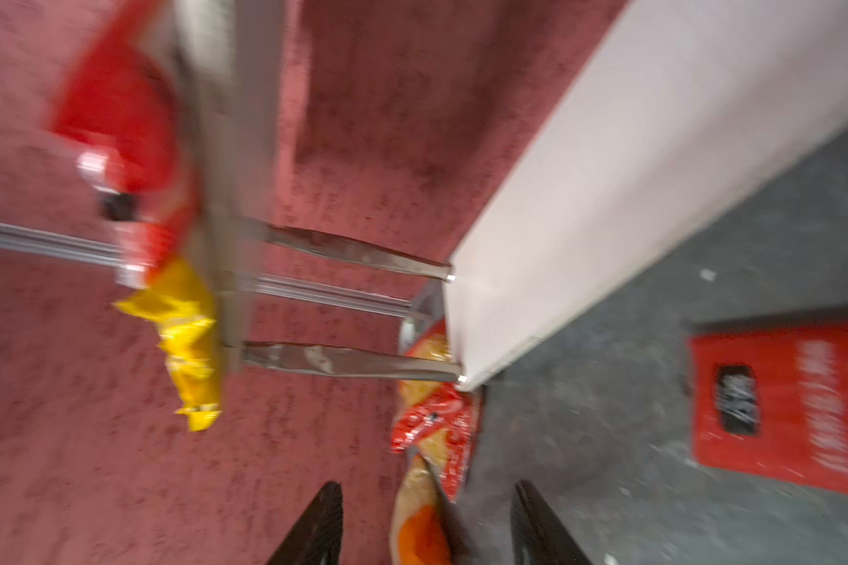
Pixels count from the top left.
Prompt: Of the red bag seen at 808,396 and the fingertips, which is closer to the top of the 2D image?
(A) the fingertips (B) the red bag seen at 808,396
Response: (B) the red bag seen at 808,396

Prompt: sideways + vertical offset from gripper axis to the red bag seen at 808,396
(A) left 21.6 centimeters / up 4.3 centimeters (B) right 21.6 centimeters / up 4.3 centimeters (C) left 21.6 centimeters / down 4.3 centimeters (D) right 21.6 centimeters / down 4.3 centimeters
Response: (D) right 21.6 centimeters / down 4.3 centimeters

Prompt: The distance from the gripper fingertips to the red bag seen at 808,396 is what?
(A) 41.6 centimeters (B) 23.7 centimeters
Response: (B) 23.7 centimeters

